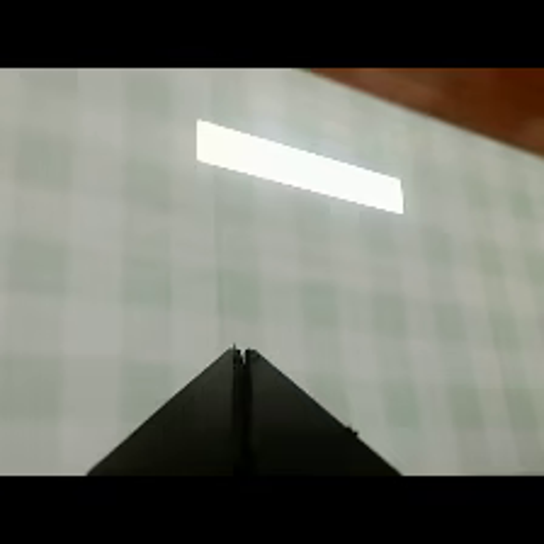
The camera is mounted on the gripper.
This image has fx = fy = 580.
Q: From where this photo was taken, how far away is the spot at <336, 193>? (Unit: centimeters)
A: 55.1
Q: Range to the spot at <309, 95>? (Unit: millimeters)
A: 574
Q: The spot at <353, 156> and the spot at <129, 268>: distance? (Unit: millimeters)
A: 266
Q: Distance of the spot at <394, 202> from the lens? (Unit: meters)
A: 0.585
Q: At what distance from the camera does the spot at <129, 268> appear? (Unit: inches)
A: 16.9
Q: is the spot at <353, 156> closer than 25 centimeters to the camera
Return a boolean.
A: false
